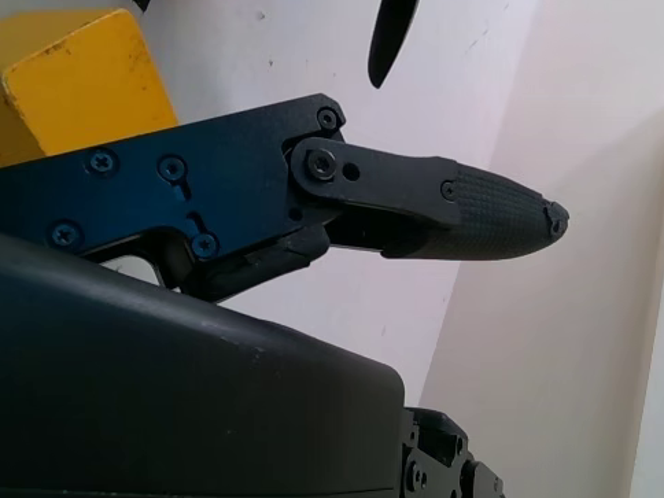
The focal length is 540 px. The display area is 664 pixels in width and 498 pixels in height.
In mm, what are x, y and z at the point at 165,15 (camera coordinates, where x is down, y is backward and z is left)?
(-100, -231, 71)

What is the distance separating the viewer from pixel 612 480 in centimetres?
60.5

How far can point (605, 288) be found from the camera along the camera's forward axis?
670 millimetres

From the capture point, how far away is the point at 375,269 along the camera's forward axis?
0.482 meters

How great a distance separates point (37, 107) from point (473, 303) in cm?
62.7

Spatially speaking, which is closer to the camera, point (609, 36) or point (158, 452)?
point (158, 452)

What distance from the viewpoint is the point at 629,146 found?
2.373 feet

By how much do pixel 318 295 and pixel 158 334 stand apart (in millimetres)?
341

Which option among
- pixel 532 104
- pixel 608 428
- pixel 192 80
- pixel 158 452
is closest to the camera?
pixel 158 452

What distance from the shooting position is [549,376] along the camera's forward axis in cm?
65.3

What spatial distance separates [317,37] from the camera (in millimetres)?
333

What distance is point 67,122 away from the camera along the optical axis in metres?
0.147

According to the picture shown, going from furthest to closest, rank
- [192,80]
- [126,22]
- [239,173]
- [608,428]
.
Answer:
1. [608,428]
2. [192,80]
3. [126,22]
4. [239,173]

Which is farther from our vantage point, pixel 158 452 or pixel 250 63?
pixel 250 63

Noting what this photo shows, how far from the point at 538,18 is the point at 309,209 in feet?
2.831

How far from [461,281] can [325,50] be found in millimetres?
441

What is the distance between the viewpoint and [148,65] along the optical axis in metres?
0.166

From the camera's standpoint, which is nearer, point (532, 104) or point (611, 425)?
point (611, 425)

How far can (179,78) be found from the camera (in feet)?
0.804

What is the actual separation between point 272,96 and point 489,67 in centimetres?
45.0

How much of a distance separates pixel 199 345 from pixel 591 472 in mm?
679

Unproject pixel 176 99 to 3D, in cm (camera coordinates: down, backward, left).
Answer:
(-6.8, -24.7, 7.0)

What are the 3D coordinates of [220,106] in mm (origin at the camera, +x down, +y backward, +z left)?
(-72, -272, 56)
